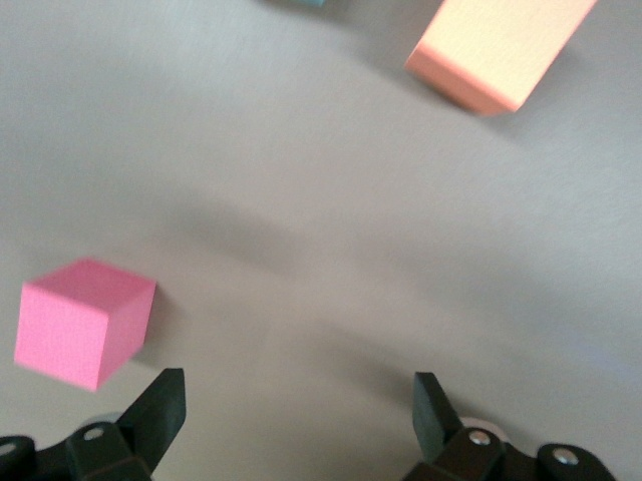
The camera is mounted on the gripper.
What's the distance from the claw tips to the orange block? Tell me briefly.
About 0.180 m.

